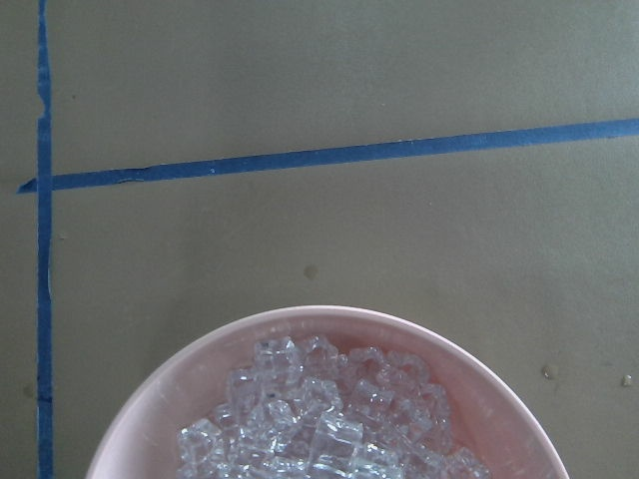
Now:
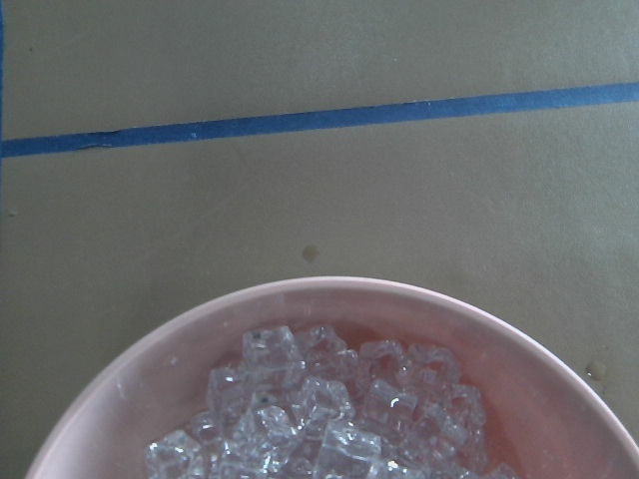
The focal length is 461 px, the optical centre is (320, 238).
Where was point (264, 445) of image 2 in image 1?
[271, 430]
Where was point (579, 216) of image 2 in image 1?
[539, 240]
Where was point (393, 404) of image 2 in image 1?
[373, 399]
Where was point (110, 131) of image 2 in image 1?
[142, 167]
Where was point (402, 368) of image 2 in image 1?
[382, 370]
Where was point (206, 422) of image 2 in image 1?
[225, 412]
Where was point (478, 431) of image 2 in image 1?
[444, 420]
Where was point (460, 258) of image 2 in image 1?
[437, 276]
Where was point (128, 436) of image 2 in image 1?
[165, 423]
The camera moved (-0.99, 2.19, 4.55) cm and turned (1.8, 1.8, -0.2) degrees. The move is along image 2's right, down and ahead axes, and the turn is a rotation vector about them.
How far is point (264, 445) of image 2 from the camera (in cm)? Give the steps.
Match in image 1: (271, 430)
Lens distortion: small
Corrected for the turn = (271, 430) rotated by (-1.8, -1.8, 0.2) degrees = (255, 448)
Parallax in x = 255 - 264 = -9 px, too small to triangulate
Estimated depth: about 18.9 cm
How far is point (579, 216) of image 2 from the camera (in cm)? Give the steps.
Match in image 1: (539, 240)
Lens distortion: small
Corrected for the turn = (539, 240) rotated by (-1.8, -1.8, 0.2) degrees = (522, 255)
Parallax in x = 522 - 579 = -57 px
Pixels from centre = 522 - 320 = 202 px
Depth = (focal length * move right - pixels from centre * move ahead) / parallax = (461 * (-0.99) - 202 * 4.55) / (-57) = (-456.39 - 919.1) / (-57) = -1375.49 / (-57) = 24.1 cm
